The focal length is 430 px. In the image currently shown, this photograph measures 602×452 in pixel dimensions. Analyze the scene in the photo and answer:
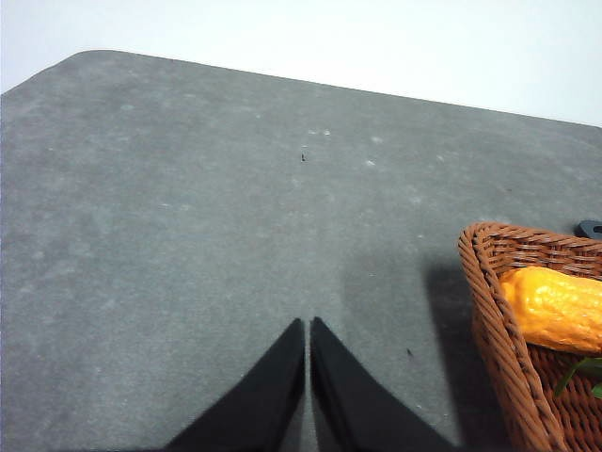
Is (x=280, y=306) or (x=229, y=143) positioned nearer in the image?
(x=280, y=306)

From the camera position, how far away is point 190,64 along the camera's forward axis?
2.239ft

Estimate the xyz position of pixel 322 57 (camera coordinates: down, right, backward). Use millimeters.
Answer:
(-270, 15, -692)

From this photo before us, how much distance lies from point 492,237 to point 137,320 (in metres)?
0.234

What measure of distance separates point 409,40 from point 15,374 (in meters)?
0.663

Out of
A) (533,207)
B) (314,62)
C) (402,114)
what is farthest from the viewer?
(314,62)

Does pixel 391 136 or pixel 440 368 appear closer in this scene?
pixel 440 368

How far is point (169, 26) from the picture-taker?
26.09 inches

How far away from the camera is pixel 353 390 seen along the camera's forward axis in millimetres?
85

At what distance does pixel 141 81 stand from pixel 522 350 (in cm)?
57.0

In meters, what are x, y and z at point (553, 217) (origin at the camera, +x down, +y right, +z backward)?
(-0.008, 0.254, -0.455)

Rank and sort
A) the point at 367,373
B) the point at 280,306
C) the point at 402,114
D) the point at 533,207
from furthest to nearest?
the point at 402,114 → the point at 533,207 → the point at 280,306 → the point at 367,373

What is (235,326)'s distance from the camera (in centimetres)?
26.8

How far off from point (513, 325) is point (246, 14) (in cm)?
61.1

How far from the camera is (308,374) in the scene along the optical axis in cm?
14.9

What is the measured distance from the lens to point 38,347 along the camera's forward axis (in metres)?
0.233

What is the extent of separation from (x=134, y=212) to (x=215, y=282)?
0.337 ft

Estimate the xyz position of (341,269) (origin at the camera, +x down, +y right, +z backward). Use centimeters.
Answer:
(3.4, 2.2, -33.1)

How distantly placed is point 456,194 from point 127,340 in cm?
35.4

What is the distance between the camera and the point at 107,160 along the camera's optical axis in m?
0.402

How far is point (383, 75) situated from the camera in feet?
2.326

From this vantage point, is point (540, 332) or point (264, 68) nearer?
point (540, 332)

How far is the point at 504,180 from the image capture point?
514mm
